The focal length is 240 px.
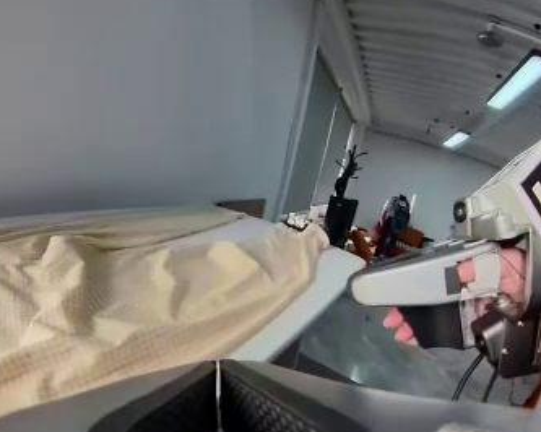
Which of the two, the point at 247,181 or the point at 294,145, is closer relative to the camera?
the point at 247,181

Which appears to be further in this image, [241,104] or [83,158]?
[241,104]

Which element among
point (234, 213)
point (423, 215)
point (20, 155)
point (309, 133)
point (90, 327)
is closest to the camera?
point (90, 327)

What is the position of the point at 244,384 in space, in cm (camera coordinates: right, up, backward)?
(-0.7, -6.4, -8.1)

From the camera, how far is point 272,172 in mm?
1741

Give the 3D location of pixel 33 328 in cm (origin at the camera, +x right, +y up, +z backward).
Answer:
(-20.7, -9.9, -13.8)

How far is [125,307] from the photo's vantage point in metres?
0.236

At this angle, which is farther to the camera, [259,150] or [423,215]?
[423,215]

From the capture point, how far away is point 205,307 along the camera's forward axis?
28.6 centimetres

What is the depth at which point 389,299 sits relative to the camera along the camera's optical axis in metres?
0.168

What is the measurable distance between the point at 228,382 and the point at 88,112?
0.765 metres

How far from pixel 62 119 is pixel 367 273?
747 mm

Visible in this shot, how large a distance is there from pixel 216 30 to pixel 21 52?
2.519 ft

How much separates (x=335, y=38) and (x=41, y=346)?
2915 mm

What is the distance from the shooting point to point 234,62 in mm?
1065

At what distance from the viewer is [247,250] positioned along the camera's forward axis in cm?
50.7

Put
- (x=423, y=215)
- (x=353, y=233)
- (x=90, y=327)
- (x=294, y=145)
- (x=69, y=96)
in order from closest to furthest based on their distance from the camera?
(x=90, y=327) → (x=69, y=96) → (x=294, y=145) → (x=353, y=233) → (x=423, y=215)

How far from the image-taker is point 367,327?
229.2 cm

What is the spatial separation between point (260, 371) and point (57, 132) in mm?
734

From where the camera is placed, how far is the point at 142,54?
646mm

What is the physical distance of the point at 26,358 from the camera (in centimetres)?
11.2

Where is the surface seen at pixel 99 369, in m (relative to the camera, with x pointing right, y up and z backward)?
(-0.133, -0.125, -0.143)

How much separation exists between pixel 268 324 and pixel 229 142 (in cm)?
105.3
